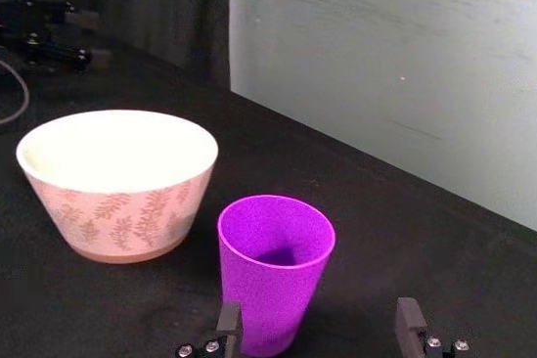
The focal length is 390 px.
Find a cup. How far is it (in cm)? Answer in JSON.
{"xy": [275, 269], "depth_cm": 18.9}
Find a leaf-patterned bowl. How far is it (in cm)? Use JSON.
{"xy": [118, 181], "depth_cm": 33.7}
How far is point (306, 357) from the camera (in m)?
0.236
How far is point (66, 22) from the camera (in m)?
0.435
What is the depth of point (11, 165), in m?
0.362
